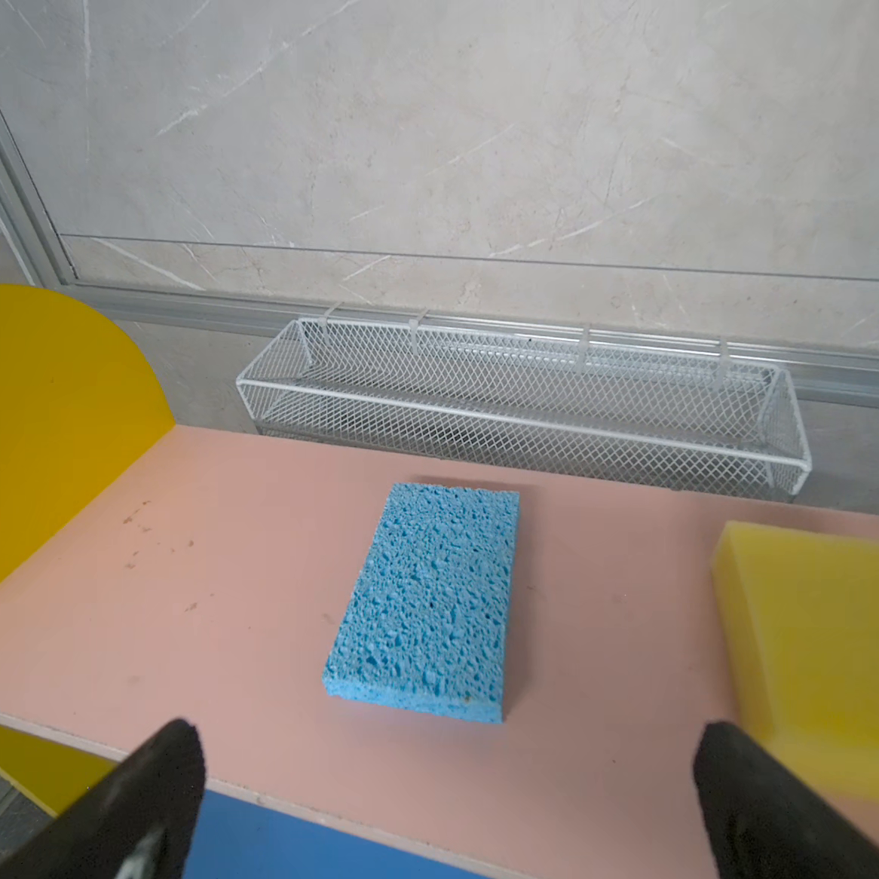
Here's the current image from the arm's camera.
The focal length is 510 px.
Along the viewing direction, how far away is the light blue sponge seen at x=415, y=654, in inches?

8.3 in

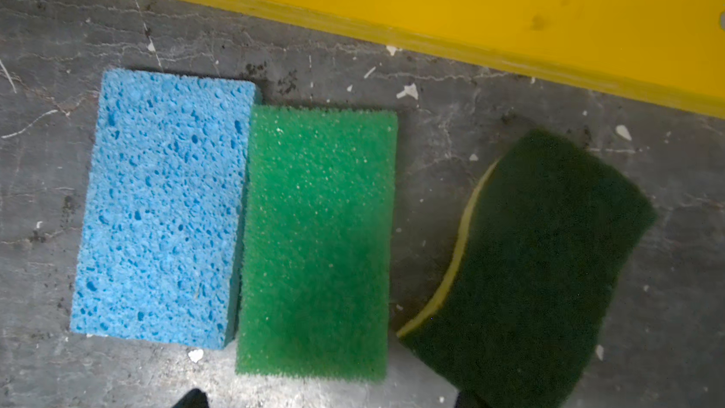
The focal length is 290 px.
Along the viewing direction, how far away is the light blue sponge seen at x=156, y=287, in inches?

5.4 in

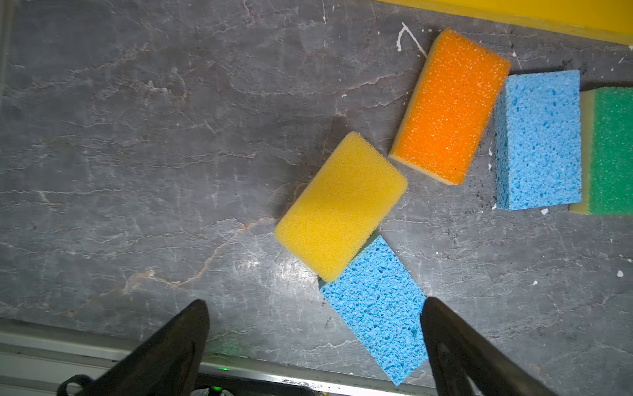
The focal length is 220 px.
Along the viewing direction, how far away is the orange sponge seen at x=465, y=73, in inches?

7.9 in

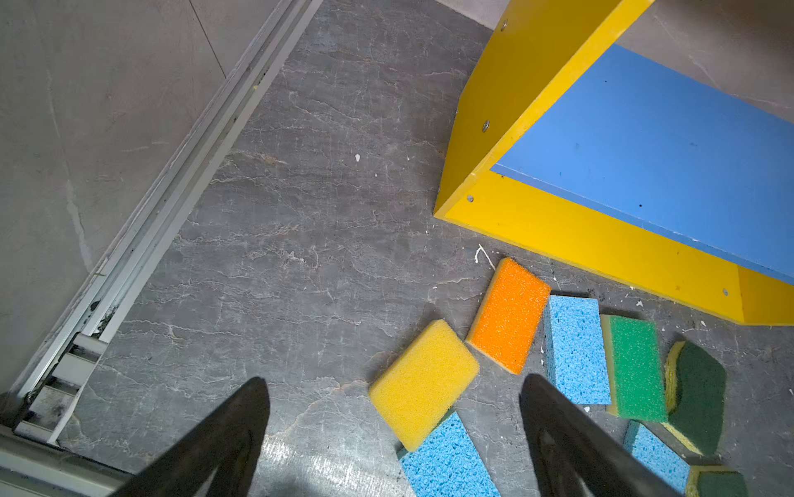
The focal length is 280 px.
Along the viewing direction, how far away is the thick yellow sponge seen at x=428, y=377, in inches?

11.9 in

